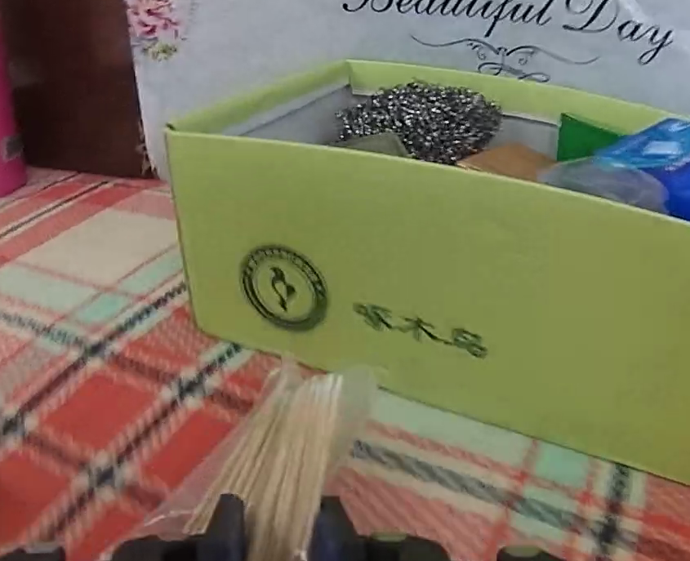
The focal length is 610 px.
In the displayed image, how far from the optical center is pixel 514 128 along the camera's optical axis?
30.2 cm

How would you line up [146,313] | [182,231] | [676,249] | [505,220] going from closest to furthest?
1. [676,249]
2. [505,220]
3. [182,231]
4. [146,313]

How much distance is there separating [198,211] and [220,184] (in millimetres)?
17

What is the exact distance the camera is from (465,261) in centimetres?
17.9

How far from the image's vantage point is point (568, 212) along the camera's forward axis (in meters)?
0.16

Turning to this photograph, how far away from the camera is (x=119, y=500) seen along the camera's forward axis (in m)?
0.17

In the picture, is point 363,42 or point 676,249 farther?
point 363,42

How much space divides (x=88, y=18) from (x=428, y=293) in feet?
1.14

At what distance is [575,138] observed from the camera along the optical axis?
0.28 meters

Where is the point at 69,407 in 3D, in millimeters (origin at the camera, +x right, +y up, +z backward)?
(-103, -46, -208)

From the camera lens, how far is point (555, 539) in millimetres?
162

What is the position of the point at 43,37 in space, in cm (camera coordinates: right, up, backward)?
(-23.0, 20.2, -41.3)

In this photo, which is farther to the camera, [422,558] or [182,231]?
[182,231]

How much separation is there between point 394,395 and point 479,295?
0.182 ft

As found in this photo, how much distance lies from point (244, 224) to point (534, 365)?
4.25 inches

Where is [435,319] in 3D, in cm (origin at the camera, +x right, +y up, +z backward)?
(2.9, -1.2, -19.4)

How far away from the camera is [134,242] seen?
12.75 inches

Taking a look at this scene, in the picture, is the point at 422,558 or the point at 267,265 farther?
the point at 267,265

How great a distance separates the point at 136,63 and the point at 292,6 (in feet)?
0.41

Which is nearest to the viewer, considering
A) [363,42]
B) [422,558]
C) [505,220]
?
[422,558]

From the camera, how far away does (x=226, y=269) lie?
0.734 ft

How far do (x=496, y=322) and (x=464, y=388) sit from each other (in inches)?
1.18

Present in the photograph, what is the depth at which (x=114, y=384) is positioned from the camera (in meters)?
0.22
